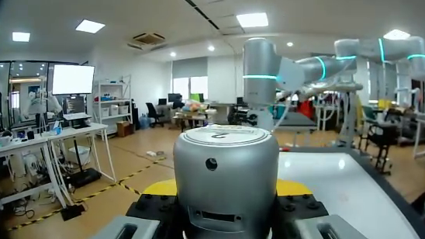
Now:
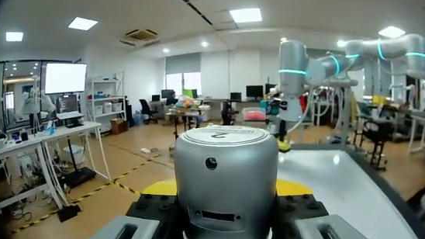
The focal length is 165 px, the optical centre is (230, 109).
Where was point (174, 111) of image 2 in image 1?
[181, 114]
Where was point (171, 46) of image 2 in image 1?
[178, 50]
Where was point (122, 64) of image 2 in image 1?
[129, 67]
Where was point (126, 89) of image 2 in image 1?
[132, 92]
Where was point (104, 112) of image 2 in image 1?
[110, 114]
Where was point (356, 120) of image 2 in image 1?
[361, 124]
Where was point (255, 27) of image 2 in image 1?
[261, 32]
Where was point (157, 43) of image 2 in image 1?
[164, 46]
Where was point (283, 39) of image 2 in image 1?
[289, 43]
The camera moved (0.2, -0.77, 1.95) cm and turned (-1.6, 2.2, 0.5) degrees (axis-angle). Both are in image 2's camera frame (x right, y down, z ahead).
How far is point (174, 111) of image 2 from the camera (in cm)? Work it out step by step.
Match in image 1: (181, 114)
Lens distortion: small
Corrected for the turn = (181, 114) rotated by (1.6, -2.2, -0.5) degrees = (174, 110)
Parallax in y = 110 - 111 = -1 px, too small to triangulate
Estimated depth ~ 222.4 cm
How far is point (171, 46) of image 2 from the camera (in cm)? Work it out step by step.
Match in image 1: (178, 50)
Lens distortion: too large to triangulate
Estimated depth ~ 452.3 cm
